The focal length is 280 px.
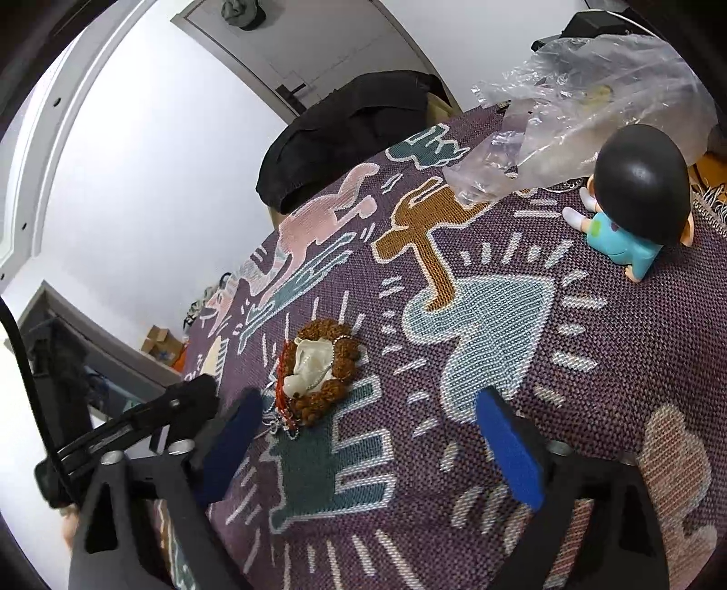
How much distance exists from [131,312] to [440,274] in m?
2.816

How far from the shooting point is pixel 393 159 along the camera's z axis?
37.3 centimetres

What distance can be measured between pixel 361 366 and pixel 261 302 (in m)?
0.266

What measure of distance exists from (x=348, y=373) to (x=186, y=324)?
7.106 feet

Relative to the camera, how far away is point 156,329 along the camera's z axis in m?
2.097

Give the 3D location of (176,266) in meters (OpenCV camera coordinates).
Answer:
(-1.444, -0.351, 1.740)

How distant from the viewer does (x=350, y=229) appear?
36.5 cm

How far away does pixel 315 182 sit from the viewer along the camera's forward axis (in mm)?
580

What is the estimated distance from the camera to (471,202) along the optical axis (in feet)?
0.798

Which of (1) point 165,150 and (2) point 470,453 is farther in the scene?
(1) point 165,150

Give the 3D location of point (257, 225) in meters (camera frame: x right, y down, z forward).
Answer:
(-0.731, -0.576, 1.686)

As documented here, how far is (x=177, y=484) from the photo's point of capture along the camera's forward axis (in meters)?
0.053

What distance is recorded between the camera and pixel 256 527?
0.180 m

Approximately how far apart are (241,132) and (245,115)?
11.0 centimetres

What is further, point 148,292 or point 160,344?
point 160,344

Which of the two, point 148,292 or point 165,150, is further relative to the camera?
point 148,292

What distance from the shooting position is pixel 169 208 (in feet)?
4.720
